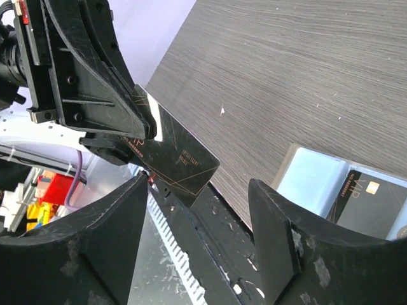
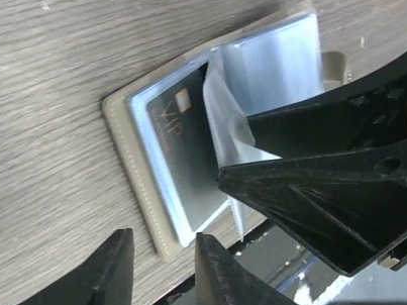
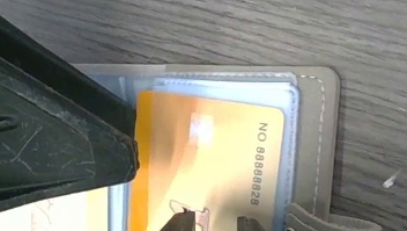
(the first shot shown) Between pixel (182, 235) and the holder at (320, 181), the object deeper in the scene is pixel (182, 235).
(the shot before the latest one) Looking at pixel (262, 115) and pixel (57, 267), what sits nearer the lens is pixel (57, 267).
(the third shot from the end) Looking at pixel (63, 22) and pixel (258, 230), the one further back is pixel (63, 22).
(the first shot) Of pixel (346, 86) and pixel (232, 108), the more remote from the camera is pixel (232, 108).
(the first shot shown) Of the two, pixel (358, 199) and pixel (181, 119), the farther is pixel (181, 119).
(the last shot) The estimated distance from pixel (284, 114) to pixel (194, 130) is 3 centimetres.
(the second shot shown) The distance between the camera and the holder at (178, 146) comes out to 24 centimetres.
